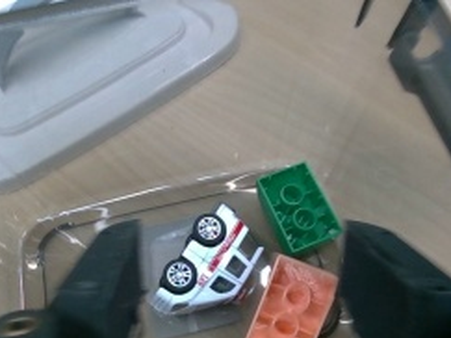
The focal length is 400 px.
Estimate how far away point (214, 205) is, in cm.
26.1
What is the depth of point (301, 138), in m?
0.279
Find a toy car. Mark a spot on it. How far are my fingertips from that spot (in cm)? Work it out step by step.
Where the fingertips would meet: at (239, 246), depth: about 11.2 cm
Toy car: at (206, 275), depth: about 20.0 cm
Forward = object depth - fingertip depth = 20.0 - 11.2 = 8.8 cm
Right of the fingertips: about -0.9 cm
Down from the fingertips: about 2.0 cm
Distance = sqrt(forward^2 + right^2 + down^2) = sqrt(8.8^2 + (-0.9)^2 + 2.0^2) = 9.1 cm
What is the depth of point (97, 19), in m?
0.322
